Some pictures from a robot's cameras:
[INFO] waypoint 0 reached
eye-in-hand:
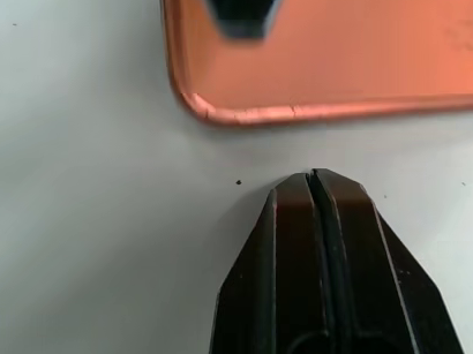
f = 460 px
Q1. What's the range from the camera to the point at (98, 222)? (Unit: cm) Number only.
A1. 9.5

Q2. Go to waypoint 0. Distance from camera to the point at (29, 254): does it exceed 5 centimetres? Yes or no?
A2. yes

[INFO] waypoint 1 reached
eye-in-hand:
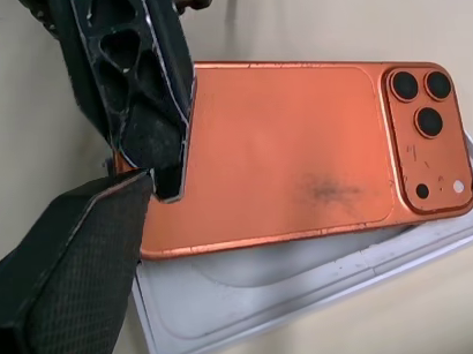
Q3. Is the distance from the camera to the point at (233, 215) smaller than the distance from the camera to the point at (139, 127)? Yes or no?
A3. no

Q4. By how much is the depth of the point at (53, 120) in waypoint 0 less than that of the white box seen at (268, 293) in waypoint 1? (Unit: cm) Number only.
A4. 10.7

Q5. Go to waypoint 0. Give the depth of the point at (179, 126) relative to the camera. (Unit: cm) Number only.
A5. 9.9

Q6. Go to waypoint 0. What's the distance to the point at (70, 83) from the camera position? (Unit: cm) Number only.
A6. 9.4

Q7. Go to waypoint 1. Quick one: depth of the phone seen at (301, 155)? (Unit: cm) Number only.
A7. 19.1

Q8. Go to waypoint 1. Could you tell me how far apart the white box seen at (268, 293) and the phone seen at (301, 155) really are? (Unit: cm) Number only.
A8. 6.2

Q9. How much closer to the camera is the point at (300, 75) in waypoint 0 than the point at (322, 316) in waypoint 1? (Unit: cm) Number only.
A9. 10.7

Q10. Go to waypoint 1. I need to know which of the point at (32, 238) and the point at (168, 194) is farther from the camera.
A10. point at (168, 194)

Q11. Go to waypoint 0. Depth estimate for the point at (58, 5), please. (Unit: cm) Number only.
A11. 9.3

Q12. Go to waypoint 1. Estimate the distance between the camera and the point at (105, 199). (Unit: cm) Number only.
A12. 7.9

